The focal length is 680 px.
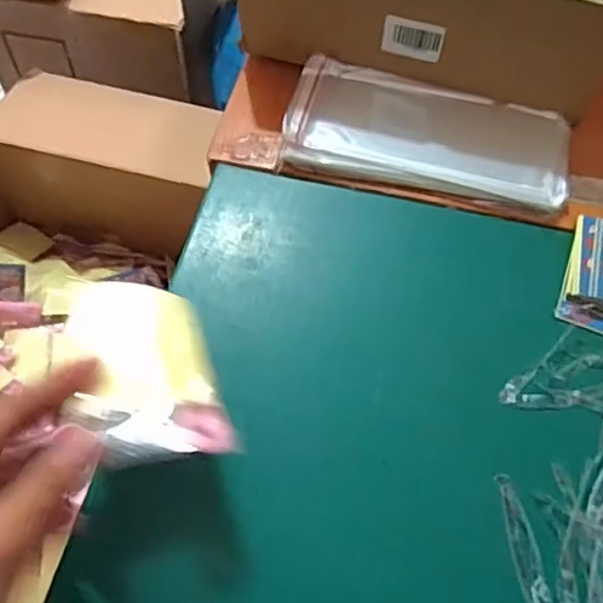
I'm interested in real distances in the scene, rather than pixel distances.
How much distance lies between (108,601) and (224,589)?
5.4cm

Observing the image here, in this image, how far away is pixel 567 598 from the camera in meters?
0.330

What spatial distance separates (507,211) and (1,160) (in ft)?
2.158

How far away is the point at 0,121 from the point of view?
844 mm

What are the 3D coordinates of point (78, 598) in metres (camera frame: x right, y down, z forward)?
(-0.103, 0.136, 0.331)

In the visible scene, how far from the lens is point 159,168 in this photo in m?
0.885

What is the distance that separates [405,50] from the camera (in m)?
0.449

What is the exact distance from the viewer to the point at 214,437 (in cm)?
30.6

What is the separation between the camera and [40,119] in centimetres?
85.5

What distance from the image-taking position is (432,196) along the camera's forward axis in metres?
0.442

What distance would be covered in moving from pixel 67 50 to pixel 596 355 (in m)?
0.885

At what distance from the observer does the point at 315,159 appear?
44.4cm

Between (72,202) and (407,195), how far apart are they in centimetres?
57.5

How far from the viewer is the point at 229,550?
34.9cm

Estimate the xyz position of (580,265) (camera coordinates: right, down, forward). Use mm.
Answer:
(172, -23, 406)

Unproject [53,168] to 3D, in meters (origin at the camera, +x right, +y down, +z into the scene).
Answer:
(-0.311, -0.170, 0.863)
